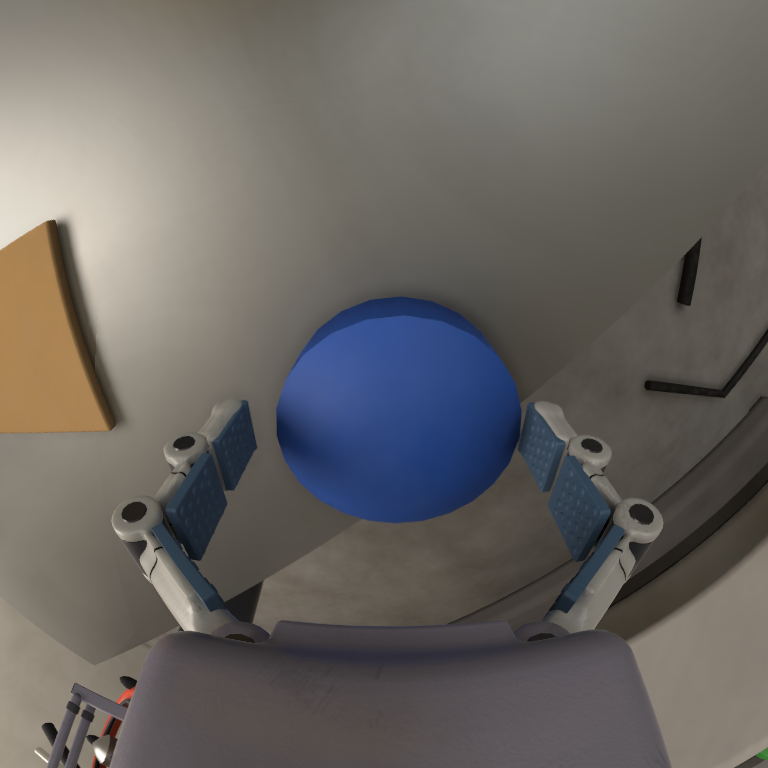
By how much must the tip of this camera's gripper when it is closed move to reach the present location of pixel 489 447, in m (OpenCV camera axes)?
(0.036, 0.007, -0.013)

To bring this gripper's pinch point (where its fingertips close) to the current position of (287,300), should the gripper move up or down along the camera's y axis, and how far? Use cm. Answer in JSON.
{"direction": "up", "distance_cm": 5.0}

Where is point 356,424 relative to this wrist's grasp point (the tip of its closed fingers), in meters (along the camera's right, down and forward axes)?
(-0.010, -0.003, -0.023)

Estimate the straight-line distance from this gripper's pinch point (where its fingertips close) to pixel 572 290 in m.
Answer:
0.097

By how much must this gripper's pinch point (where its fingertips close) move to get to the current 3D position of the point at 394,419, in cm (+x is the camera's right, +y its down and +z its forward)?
(0.2, -0.5, -2.5)

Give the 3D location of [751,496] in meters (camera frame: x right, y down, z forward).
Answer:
(1.895, 0.580, 1.152)

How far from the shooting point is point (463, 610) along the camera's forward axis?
5.148 feet

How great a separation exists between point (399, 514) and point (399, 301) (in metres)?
0.082

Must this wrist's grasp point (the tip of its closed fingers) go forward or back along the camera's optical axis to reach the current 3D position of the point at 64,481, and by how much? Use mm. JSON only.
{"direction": "forward", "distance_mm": 59}

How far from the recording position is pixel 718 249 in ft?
2.576

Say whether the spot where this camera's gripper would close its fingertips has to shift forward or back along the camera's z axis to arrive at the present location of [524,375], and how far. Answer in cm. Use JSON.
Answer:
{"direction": "forward", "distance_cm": 1.8}

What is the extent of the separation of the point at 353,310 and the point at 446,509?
0.087m

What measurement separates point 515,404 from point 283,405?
8.5 cm

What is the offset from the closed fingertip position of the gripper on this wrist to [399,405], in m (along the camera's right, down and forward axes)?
(0.003, -0.009, -0.025)

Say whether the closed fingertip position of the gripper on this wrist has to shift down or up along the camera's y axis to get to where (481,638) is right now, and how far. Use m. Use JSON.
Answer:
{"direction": "down", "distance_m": 0.023}

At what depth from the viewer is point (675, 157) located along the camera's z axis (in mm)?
108

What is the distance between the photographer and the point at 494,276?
0.138 meters

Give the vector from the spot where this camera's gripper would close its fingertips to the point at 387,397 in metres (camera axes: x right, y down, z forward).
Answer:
(-0.001, -0.012, -0.025)

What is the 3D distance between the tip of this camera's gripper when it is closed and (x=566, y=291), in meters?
0.094

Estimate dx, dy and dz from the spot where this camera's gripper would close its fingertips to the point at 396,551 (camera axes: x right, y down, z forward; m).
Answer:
(0.047, 0.637, 1.194)
